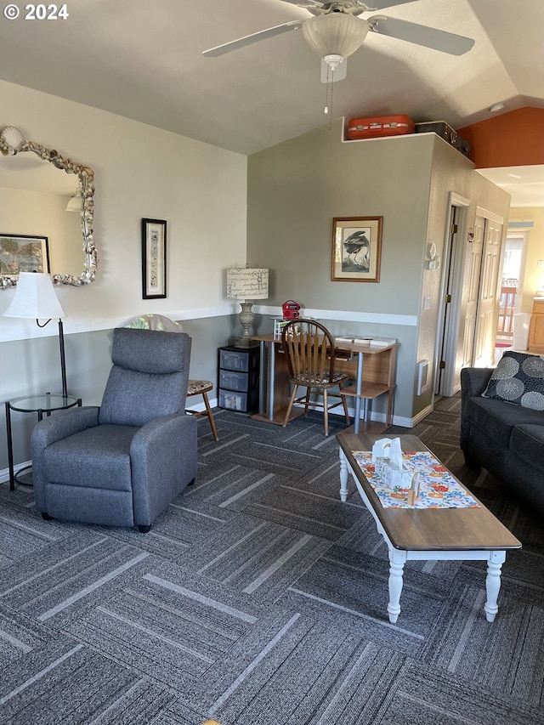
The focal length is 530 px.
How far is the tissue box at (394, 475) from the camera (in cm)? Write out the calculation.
Endpoints: (374, 468), (412, 483)
Real size ≈ 17.8 cm
Size in the image = √((412 − 374)² + (483 − 468)²) = 41 px
Distance from the camera = focal length × real size ÷ size in the image = 530 × 17.8 ÷ 41 = 230.1 cm
